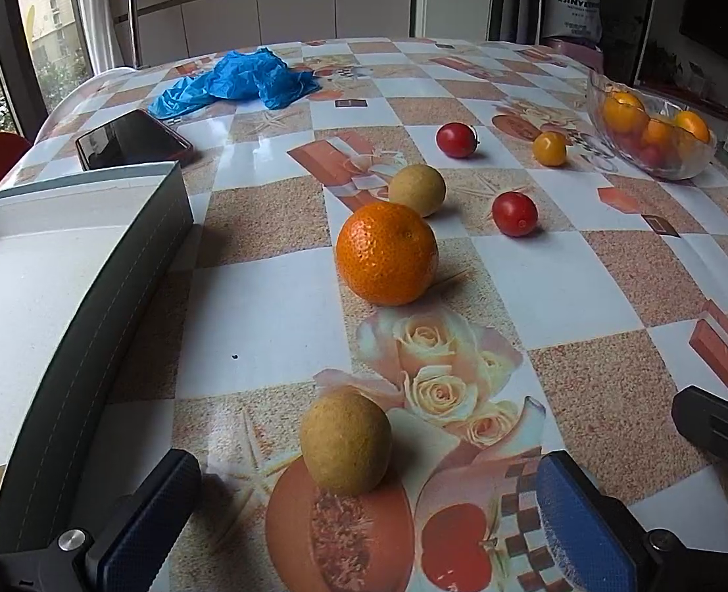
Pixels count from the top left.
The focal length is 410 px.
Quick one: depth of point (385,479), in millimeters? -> 109 millimeters or so.
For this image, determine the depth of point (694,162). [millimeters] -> Point (694,162) sits about 225 millimeters away.
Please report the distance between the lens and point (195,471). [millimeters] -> The camera is 102 millimeters from point (195,471).
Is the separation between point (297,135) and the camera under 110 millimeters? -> No
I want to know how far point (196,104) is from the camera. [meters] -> About 0.326 meters.
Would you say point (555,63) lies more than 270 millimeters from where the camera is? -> Yes
